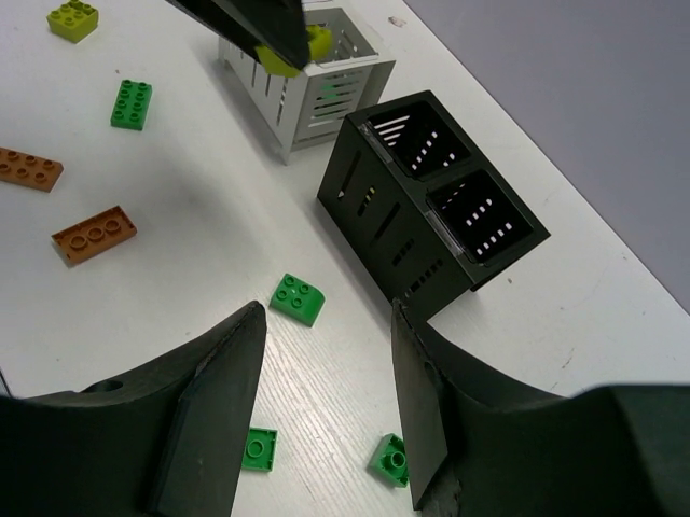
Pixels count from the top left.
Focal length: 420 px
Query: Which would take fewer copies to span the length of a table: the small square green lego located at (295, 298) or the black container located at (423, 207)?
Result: the black container
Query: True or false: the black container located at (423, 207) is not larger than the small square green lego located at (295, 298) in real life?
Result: false
